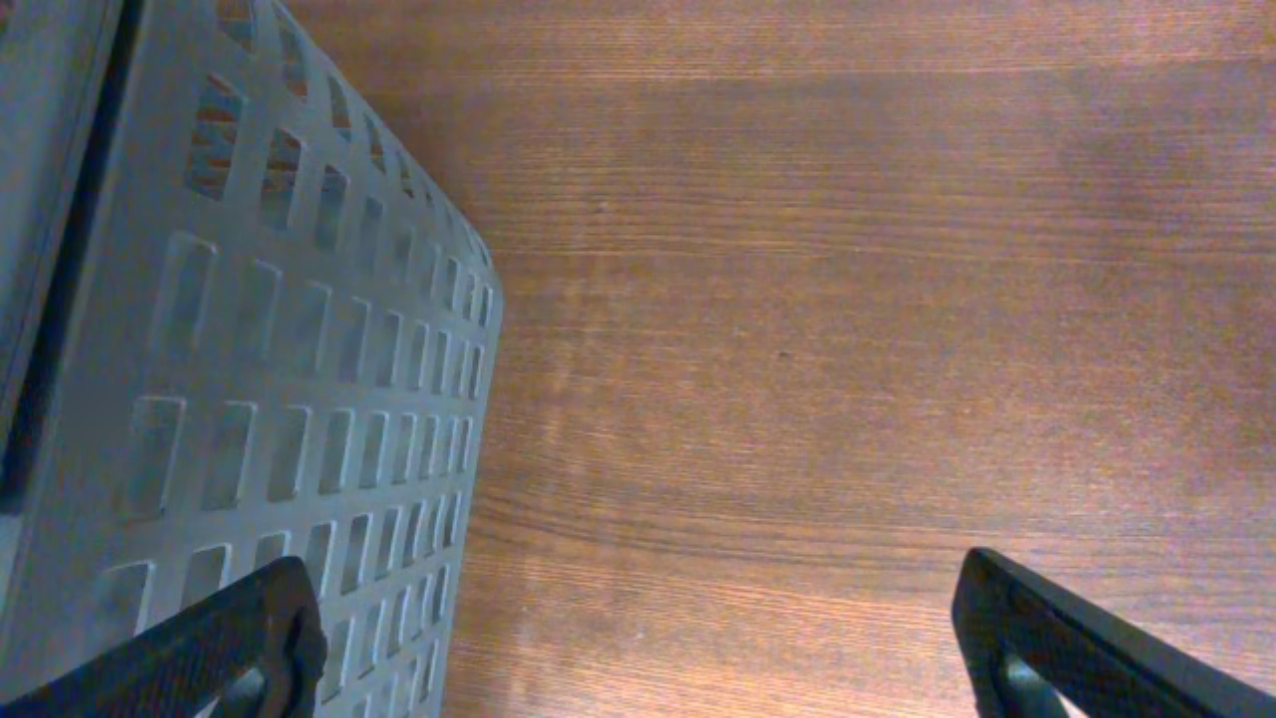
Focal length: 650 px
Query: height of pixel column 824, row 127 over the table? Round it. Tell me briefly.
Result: Its height is 0 centimeters.
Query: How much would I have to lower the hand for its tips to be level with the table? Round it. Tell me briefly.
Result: The drop is 26 centimeters.
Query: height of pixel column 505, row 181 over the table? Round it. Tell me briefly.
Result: Its height is 0 centimeters.
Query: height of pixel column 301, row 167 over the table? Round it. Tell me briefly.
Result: Its height is 20 centimeters.
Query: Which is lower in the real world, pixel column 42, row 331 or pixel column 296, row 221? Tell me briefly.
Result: Pixel column 296, row 221 is lower.
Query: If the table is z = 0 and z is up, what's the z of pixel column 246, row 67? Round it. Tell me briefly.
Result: It's 23 centimeters up.
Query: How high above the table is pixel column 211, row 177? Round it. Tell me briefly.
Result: Its height is 23 centimeters.
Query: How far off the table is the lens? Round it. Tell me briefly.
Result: The camera is at 35 centimeters.
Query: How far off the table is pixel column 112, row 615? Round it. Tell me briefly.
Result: Its height is 24 centimeters.
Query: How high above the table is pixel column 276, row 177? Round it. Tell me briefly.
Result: It's 21 centimeters up.
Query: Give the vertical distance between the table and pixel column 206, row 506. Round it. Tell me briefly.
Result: It's 22 centimeters up.
